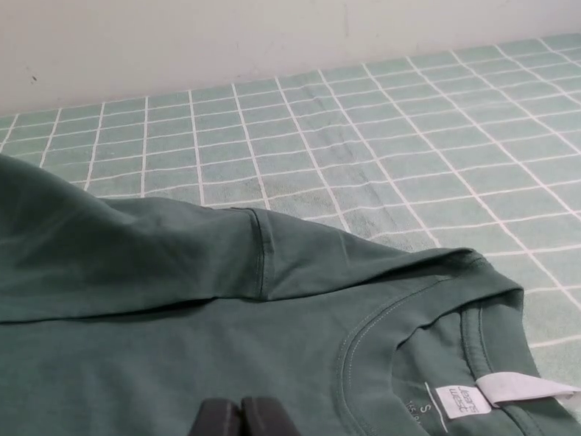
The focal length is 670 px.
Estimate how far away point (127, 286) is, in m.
0.42
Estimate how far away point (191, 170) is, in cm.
58.7
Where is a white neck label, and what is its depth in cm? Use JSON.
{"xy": [470, 400], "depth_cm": 31.3}
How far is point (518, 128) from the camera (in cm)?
56.6
